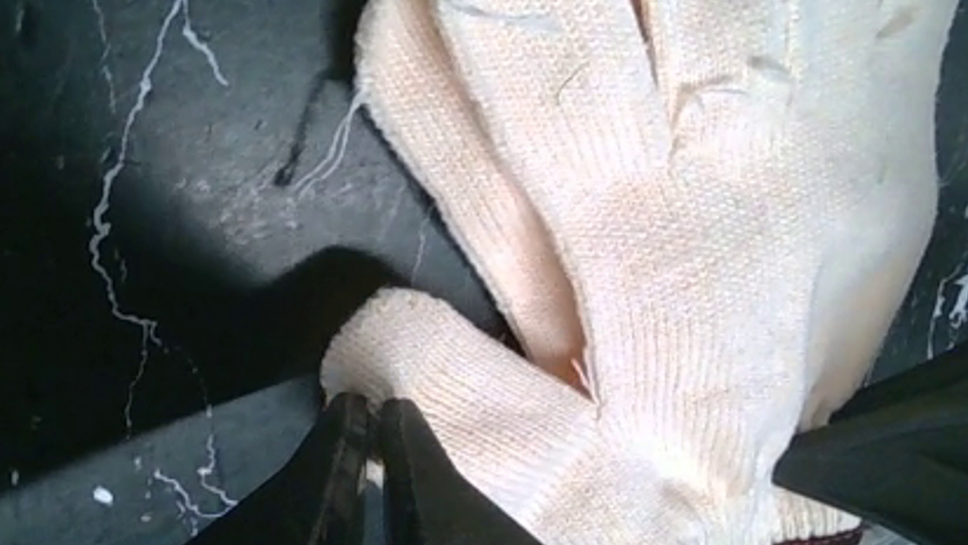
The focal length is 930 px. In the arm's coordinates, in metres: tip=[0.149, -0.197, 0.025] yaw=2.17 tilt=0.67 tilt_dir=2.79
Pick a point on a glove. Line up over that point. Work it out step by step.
Glove: at (668, 207)
Where the gripper would land: (323, 369)
Error right in the image ~ 0.047 m
Error up in the image ~ 0.031 m
Image right, in the arm's axes = (cos(yaw), sin(yaw)) = (cos(2.17), sin(2.17)) = (-0.564, 0.826)
Image up, in the arm's axes = (-sin(yaw), cos(yaw)) = (-0.826, -0.564)
Move = error right * image right + error up * image up = 0.047 * (-0.564, 0.826) + 0.031 * (-0.826, -0.564) = (-0.052, 0.021) m
New position = tip + move = (0.149, -0.197) + (-0.052, 0.021) = (0.097, -0.176) m
Distance to move = sqrt((-0.052)**2 + 0.021**2) = 0.056 m
Lined up before the move (within 0.02 m)? 0.056 >= 0.02, so no
